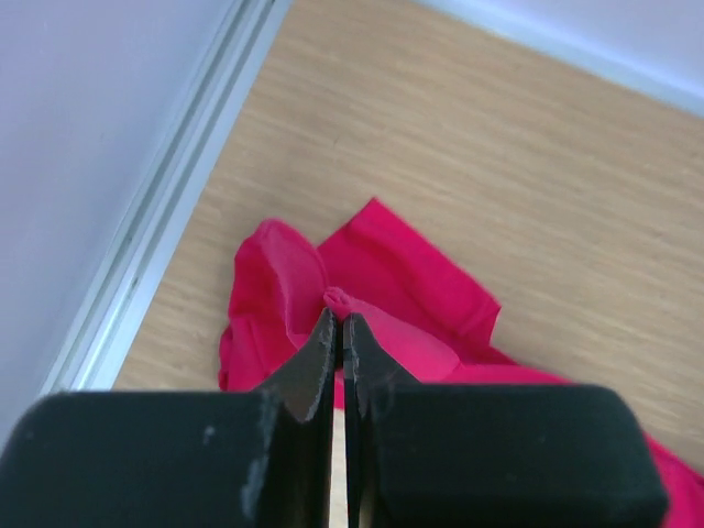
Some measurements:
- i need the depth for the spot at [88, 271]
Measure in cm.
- 44.4cm
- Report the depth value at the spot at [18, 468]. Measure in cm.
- 3.0cm
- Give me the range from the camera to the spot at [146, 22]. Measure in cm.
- 39.1cm
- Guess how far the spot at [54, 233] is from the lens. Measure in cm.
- 37.9cm
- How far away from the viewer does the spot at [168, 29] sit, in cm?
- 42.4cm
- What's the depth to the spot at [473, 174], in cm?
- 47.6cm
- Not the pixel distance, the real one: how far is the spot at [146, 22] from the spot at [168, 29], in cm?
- 3.7cm
